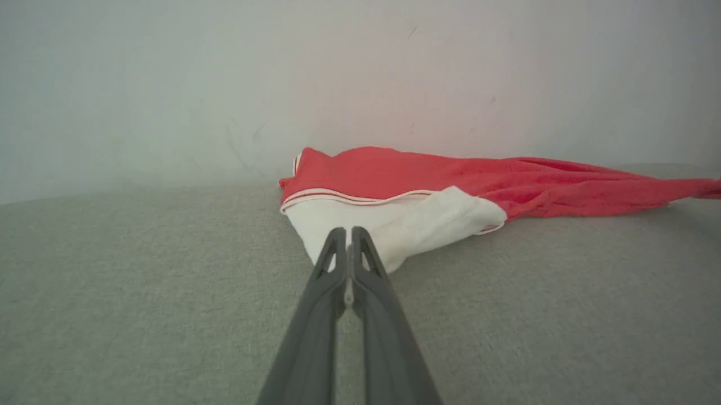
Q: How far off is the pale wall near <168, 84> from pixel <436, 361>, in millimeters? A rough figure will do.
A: 410
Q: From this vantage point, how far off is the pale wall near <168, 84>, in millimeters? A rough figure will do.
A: 332
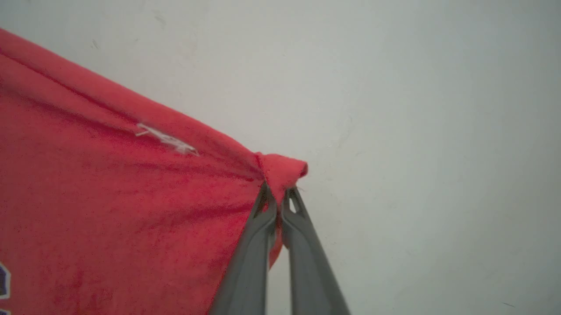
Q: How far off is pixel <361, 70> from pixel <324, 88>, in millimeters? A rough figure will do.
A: 37
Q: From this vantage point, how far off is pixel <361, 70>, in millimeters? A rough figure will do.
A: 195
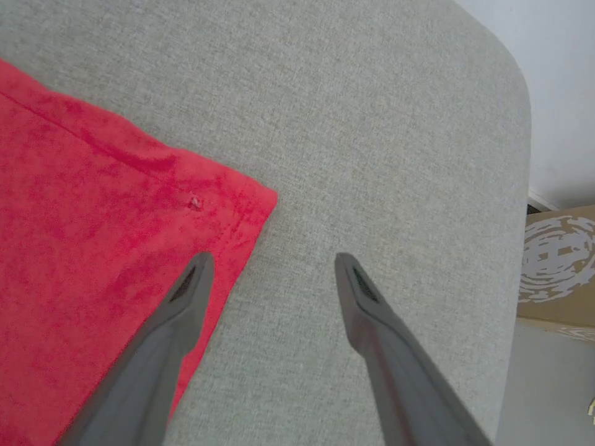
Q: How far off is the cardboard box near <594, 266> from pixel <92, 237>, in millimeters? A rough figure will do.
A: 805
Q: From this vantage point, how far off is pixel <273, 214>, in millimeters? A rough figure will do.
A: 163
